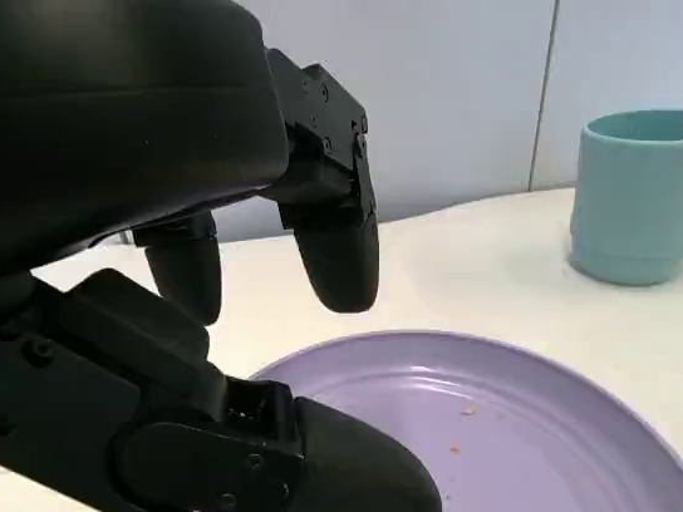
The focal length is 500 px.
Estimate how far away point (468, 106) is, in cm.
40.9
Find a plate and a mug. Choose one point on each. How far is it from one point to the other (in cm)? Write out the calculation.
Plate: at (539, 477), depth ≈ 20.7 cm
Mug: at (634, 195), depth ≈ 28.5 cm
Difference in the image plane ≈ 16.7 cm
Depth difference = 28.5 - 20.7 = 7.8 cm
Distance = √(difference in the image plane² + depth difference²) = √(16.7² + 7.8²) = 18.4 cm
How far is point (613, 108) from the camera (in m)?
0.413
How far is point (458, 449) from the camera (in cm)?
22.5
